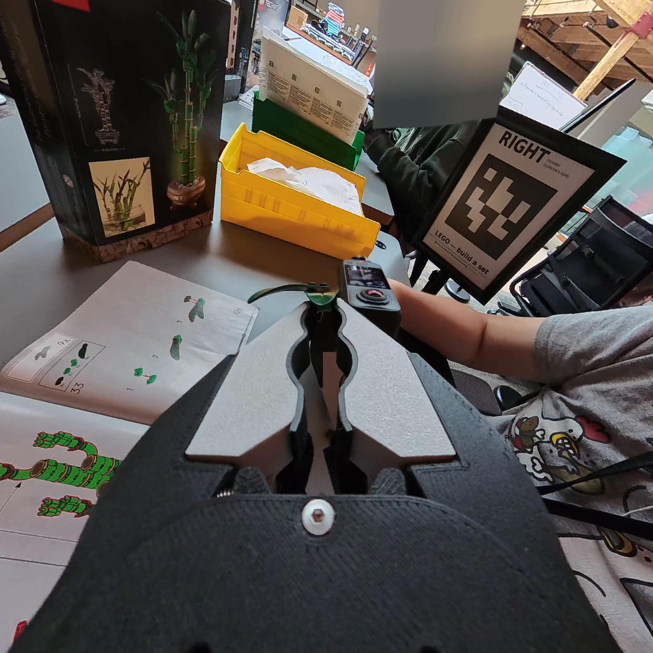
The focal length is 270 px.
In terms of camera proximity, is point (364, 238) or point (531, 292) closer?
point (364, 238)

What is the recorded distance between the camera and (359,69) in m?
3.79

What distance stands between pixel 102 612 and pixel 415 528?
50 millimetres

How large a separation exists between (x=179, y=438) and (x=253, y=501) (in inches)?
1.12

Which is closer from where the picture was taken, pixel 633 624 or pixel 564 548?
pixel 633 624

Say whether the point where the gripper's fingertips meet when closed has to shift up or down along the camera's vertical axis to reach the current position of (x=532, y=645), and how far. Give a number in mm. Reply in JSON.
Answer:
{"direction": "down", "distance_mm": 58}

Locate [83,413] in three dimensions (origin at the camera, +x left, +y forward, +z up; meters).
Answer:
(0.208, 0.234, -0.074)

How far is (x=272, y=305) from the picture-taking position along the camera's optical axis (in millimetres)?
407

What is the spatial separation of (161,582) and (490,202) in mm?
704

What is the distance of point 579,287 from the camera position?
1.56 m

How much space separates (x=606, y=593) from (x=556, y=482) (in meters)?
0.09

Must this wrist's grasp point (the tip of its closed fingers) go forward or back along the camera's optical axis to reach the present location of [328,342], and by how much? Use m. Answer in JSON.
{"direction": "forward", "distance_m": 0.132}

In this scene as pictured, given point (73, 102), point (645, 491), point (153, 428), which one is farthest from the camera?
point (645, 491)

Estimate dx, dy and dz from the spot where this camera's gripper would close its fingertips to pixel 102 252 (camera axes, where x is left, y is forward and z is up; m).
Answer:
(0.267, 0.175, 0.074)

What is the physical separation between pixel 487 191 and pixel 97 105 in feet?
2.07

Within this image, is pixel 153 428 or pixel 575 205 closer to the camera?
pixel 153 428

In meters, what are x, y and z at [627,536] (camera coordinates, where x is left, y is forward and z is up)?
(-0.292, 0.266, -0.204)

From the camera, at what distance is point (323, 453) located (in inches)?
11.69

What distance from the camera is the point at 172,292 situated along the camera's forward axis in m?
0.35

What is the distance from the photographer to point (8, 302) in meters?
0.27

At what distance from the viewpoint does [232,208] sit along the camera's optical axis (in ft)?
1.54

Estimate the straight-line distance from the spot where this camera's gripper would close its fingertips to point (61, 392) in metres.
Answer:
0.25

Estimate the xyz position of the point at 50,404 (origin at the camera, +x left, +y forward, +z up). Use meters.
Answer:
(0.231, 0.229, -0.066)

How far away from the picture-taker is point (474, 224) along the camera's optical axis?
600 mm

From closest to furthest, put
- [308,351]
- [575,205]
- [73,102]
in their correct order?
1. [308,351]
2. [73,102]
3. [575,205]

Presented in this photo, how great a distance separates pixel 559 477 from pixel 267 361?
1.338ft

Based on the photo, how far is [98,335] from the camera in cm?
28.0
